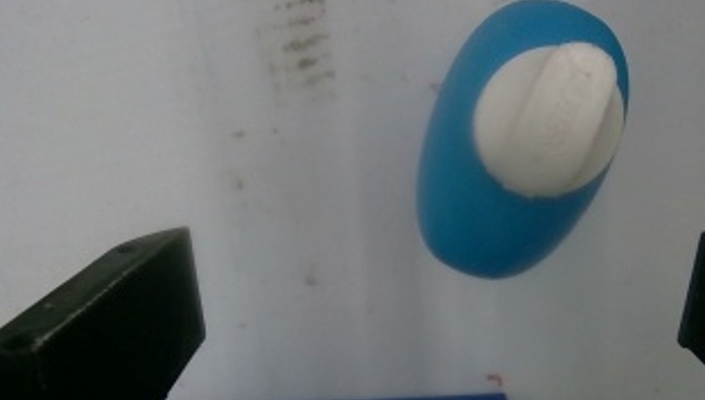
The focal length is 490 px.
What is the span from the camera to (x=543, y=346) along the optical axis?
29.9 centimetres

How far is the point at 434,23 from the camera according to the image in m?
0.286

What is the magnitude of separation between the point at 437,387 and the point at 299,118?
0.194 meters

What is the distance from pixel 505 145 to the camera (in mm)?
107

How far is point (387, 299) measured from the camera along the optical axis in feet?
1.024

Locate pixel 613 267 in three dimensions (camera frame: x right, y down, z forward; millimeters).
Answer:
(159, 41, 285)

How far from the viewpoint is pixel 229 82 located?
312 millimetres

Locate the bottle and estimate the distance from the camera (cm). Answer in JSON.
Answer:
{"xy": [511, 170], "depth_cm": 11.0}

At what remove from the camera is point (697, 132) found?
268 mm

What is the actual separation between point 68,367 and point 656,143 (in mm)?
303

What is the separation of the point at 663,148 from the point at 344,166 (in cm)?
18.8

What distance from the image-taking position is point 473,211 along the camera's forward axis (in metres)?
0.132

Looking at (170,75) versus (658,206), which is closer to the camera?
(658,206)

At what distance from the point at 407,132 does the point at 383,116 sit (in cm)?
1.8

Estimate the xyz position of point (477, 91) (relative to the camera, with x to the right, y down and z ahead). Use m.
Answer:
(0.030, -0.025, 0.115)

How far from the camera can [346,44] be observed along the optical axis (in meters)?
0.297

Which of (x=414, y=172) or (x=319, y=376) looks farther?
(x=319, y=376)
